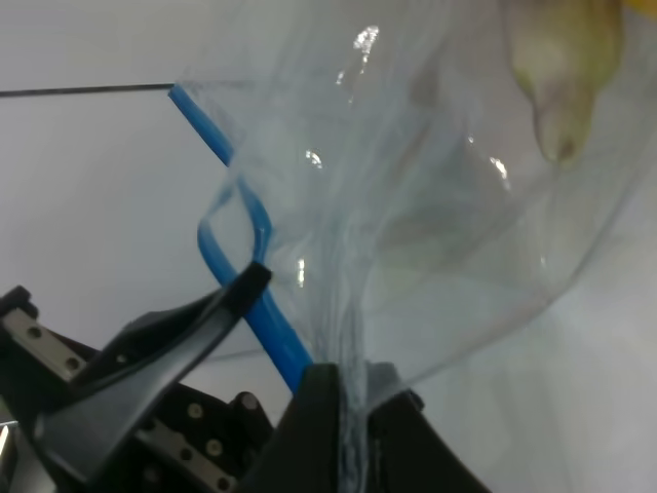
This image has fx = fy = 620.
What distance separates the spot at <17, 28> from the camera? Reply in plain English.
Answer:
50.7 cm.
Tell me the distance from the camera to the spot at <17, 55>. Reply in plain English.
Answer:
Close to 52.3 cm.
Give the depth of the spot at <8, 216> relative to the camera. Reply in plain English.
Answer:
Depth: 55.5 cm.
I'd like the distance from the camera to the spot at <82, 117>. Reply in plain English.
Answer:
54.8 cm, roughly.
